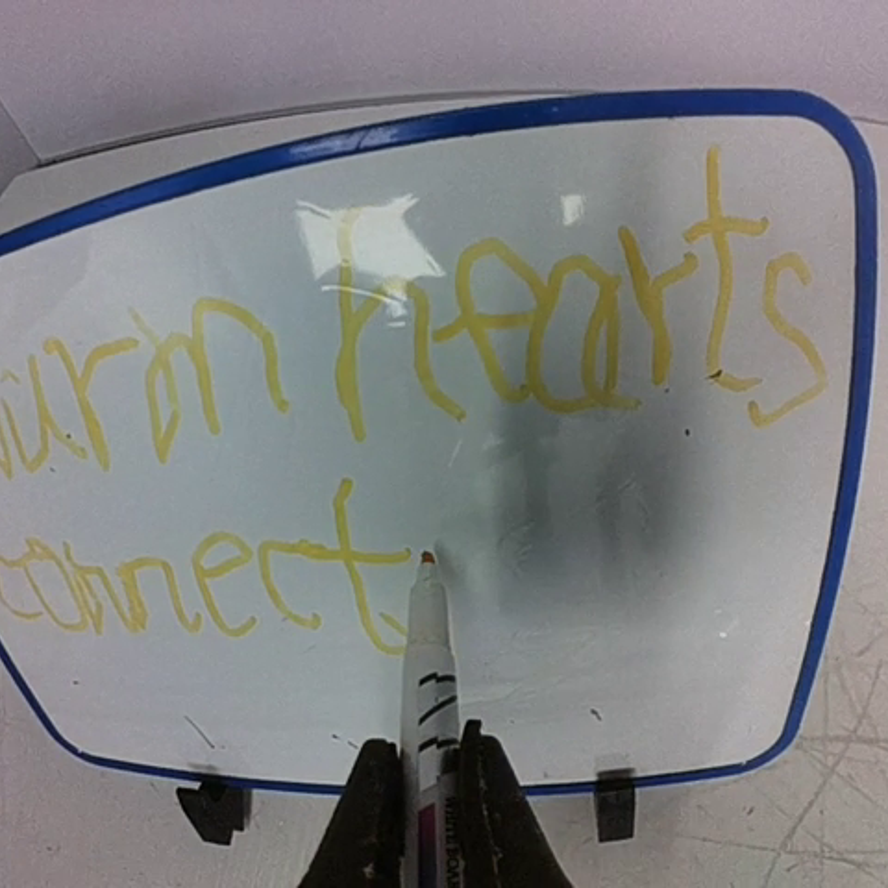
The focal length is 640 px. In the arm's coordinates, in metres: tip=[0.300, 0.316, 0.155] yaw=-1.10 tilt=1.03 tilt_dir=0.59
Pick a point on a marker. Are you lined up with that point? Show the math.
Marker: pixel (426, 668)
Spot straight below the gripper: (507, 779)
Gap right in the picture ≈ -0.003 m
Gap up in the picture ≈ 0.017 m
Picture right, in the arm's axes = (cos(yaw), sin(yaw)) = (cos(-1.10), sin(-1.10)) = (0.454, -0.891)
Picture up, in the arm's axes = (-sin(yaw), cos(yaw)) = (0.891, 0.454)
Move = gap right * picture right + gap up * picture up = -0.003 * (0.454, -0.891) + 0.017 * (0.891, 0.454) = (0.014, 0.010) m
Goal = tip + move = (0.300, 0.316) + (0.014, 0.010) = (0.314, 0.326) m
Length of the move = sqrt(0.014^2 + 0.010^2) = 0.017 m
Lined up (within 0.02 m)? 0.017 < 0.02, so yes
